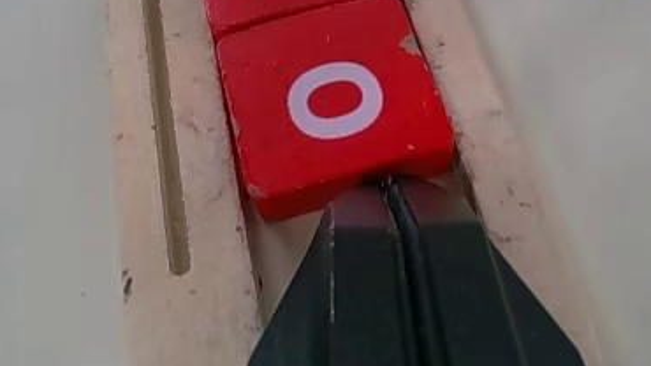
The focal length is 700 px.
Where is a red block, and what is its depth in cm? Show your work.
Pixel: (333, 99)
Edge pixels: (234, 133), (430, 74)
Apparent size = sqrt((430 - 234)**2 + (133 - 74)**2) = 205 px
Actual size ~ 3.0 cm
Distance = focal length * actual size / apparent size = 700 * 3.0 / 205 = 10.2 cm
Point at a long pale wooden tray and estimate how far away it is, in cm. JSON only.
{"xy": [199, 294], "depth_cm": 9.8}
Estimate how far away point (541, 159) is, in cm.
12.2
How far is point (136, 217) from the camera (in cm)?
10.7
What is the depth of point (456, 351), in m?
0.061
